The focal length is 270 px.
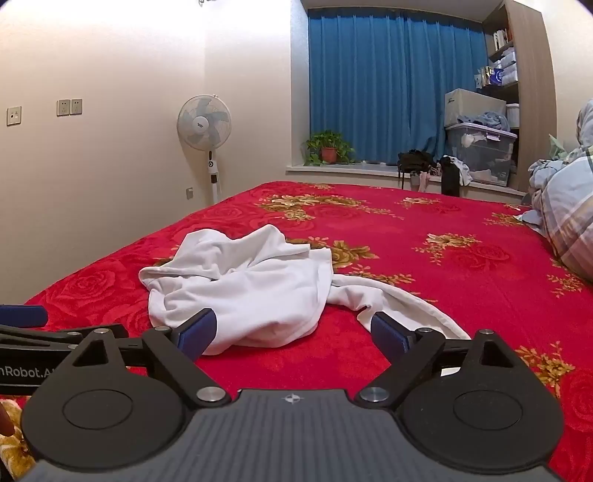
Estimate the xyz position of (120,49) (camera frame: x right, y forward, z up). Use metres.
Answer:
(-1.057, 1.129, 1.220)

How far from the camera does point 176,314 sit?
342 mm

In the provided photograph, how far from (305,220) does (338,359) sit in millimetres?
643

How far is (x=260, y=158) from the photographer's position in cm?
214.0

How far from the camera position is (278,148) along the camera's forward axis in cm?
209.2

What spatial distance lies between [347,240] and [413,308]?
1.216ft

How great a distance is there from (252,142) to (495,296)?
2.035m

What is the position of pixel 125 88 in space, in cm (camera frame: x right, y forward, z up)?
(-103.8, 129.0, 99.3)

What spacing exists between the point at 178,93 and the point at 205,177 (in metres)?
0.745

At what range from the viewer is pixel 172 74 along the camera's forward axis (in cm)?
164.4

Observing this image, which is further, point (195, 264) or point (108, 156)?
point (108, 156)

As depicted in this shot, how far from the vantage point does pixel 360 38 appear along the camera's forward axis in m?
2.093

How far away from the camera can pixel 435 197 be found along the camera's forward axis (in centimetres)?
137.2

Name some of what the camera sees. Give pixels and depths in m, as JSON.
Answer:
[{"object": "bedspread", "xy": [462, 277], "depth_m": 0.534}, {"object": "garment", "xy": [244, 293], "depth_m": 0.424}]

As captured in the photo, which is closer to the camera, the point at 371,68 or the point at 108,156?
the point at 108,156

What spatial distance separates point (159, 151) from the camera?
174.5cm

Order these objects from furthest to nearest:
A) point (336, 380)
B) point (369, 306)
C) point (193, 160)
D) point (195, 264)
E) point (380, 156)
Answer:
point (380, 156) > point (193, 160) > point (195, 264) > point (369, 306) > point (336, 380)

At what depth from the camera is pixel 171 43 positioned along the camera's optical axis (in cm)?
151.7
